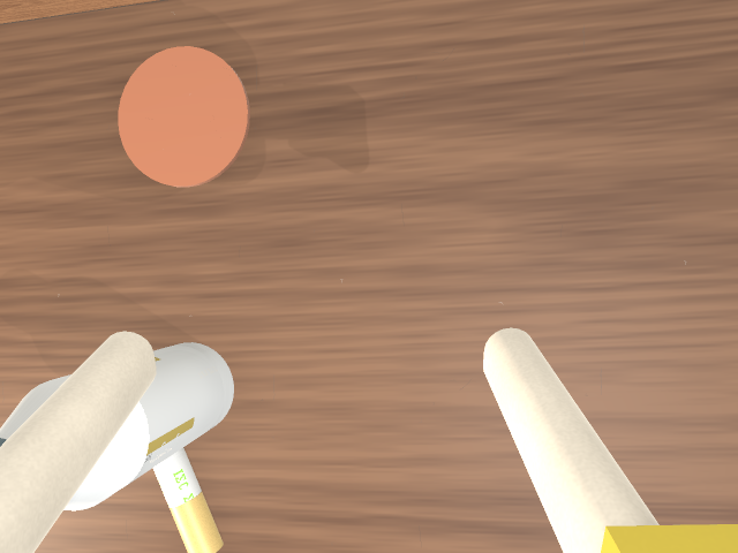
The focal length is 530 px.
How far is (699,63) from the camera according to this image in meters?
0.294

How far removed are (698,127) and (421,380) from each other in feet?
0.700

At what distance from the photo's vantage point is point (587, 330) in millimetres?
306

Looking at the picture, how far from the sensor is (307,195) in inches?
13.05

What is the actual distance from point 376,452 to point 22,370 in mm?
252

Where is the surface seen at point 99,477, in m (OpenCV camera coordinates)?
(-0.114, 0.085, 0.222)

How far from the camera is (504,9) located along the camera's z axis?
31.0cm

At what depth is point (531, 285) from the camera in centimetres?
31.1

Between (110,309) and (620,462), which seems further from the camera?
(110,309)

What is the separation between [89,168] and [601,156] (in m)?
0.326

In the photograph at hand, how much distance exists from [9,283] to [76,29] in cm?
18.0

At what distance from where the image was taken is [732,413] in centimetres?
29.5

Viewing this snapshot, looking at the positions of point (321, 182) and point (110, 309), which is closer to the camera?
point (321, 182)

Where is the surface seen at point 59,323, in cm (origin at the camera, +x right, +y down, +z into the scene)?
(-21.2, 3.2, 36.1)

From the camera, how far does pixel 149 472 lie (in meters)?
0.353

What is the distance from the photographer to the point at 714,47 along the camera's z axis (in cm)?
29.3

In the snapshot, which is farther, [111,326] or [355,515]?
[111,326]

